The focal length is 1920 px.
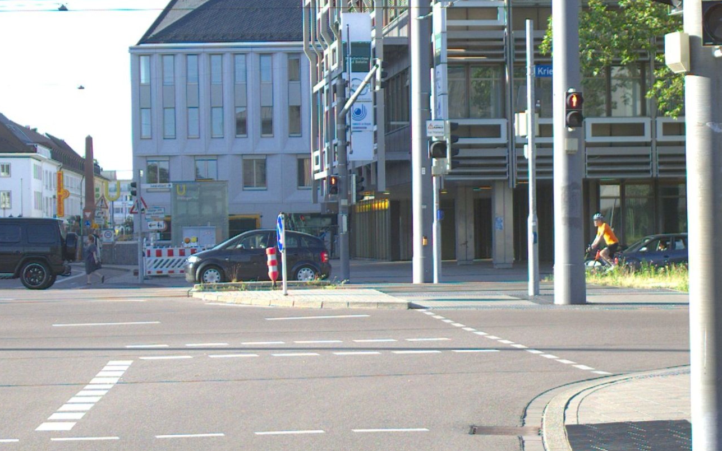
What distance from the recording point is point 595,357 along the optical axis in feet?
66.9

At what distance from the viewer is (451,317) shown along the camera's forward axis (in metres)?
26.7

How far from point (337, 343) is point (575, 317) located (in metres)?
5.02

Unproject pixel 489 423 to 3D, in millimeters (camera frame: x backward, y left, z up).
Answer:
(-14127, -944, -1447)

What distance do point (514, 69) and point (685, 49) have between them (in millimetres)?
5936

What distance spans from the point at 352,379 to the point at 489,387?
160 cm

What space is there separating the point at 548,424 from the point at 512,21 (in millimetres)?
52515

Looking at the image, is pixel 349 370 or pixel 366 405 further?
pixel 349 370

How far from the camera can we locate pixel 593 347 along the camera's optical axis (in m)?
21.9

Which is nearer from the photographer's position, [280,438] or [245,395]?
[280,438]

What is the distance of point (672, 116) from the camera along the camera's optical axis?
66.5m

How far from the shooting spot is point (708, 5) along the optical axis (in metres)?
61.3

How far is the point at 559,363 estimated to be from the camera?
779 inches

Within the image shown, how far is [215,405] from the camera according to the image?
15340 mm

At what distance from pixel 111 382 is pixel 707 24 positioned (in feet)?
153

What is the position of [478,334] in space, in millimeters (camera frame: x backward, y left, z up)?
(-23822, -1454, -1348)

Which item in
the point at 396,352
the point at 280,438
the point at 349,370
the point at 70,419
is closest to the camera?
the point at 280,438

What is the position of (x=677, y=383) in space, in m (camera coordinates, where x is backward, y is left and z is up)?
(-17.32, -2.85, -1.41)

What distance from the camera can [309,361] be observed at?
66.1 ft

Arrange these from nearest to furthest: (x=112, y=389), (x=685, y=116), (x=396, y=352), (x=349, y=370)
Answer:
(x=112, y=389), (x=349, y=370), (x=396, y=352), (x=685, y=116)

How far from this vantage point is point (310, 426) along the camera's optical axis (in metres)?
13.9

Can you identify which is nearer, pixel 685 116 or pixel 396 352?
pixel 396 352

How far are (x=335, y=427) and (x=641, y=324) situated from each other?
12.4 m
